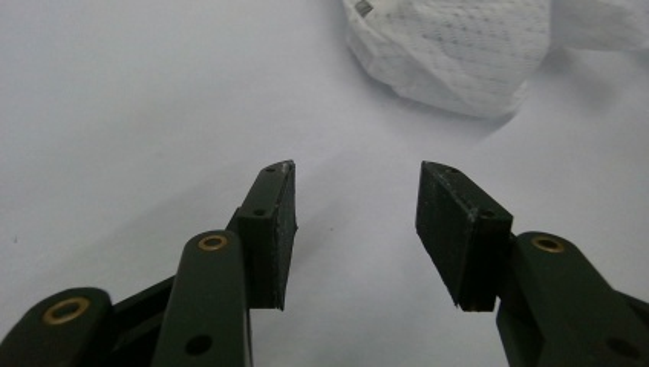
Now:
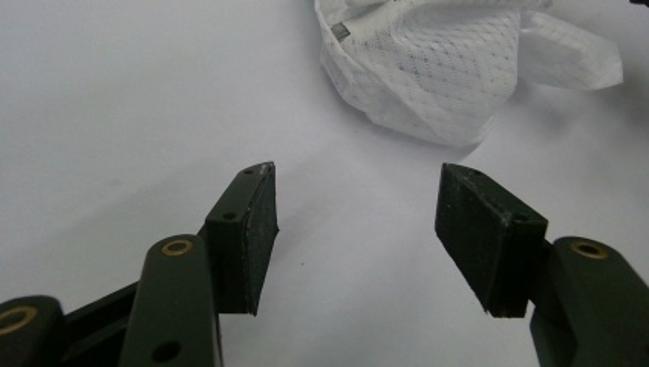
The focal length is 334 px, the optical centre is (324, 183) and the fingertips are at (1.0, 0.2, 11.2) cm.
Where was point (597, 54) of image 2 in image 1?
[644, 10]
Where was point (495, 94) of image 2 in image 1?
[526, 56]
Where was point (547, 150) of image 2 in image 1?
[592, 119]
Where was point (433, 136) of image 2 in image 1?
[463, 106]
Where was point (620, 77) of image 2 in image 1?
out of view
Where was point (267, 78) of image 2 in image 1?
[296, 61]
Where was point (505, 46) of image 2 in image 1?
[535, 7]
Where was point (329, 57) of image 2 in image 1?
[354, 34]
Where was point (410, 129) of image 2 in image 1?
[438, 100]
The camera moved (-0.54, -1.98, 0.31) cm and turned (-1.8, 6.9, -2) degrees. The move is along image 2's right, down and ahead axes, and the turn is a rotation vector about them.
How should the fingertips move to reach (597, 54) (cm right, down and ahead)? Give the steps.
Same point in image 1: (644, 10)
Lens distortion: small
Corrected for the turn = (644, 10) rotated by (1.8, -6.9, 2) degrees = (584, 24)
Disparity in y = 24 - 54 = -30 px
Pixels from centre = 24 - 183 = -159 px
Depth = (focal length * move down - pixels from centre * move ahead) / disparity = (334 * (-1.98) - (-159) * 0.31) / (-30) = (-661.32 - (-49.29)) / (-30) = -612.03 / (-30) = 20.4 cm
Right of the camera ~ 16.9 cm
Down from the camera ~ -8.0 cm
From the fingertips = (right, down, depth) - fingertips = (16.9, -8.0, 20.4) - (1.0, 0.2, 11.2) = (15.9, -8.2, 9.2) cm
Between the fingers? no
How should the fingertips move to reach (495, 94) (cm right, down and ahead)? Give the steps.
Same point in image 1: (526, 56)
Lens distortion: small
Corrected for the turn = (526, 56) rotated by (1.8, -6.9, 2) degrees = (481, 58)
Disparity in y = 58 - 94 = -36 px
Pixels from centre = 58 - 183 = -125 px
Depth = (focal length * move down - pixels from centre * move ahead) / disparity = (334 * (-1.98) - (-125) * 0.31) / (-36) = (-661.32 - (-38.75)) / (-36) = -622.57 / (-36) = 17.3 cm
Right of the camera = (x - centre x) * depth / focal length = (495 - 324) * 17.3 / 334 = 8.9 cm
Down from the camera = (y - centre y) * depth / focal length = (94 - 183) * 17.3 / 334 = -4.6 cm
From the fingertips = (right, down, depth) - fingertips = (8.9, -4.6, 17.3) - (1.0, 0.2, 11.2) = (7.9, -4.8, 6.1) cm
Between the fingers? no
